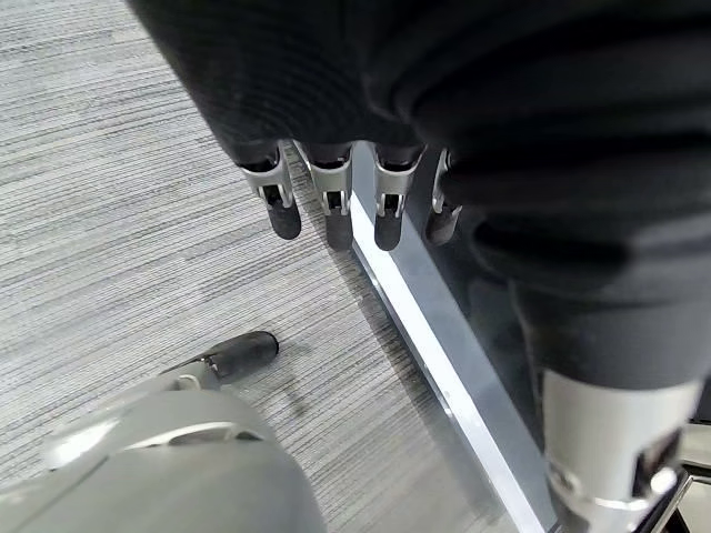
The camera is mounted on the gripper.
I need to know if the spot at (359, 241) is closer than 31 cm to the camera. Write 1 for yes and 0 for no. 0
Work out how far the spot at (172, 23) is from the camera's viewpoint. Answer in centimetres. About 5.7 cm.
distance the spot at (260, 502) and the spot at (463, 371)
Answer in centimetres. About 44.7 cm.
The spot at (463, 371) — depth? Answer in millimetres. About 506 mm.
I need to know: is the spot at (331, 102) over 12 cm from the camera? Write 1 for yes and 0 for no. 0
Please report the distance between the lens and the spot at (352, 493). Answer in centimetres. About 58.1 cm.
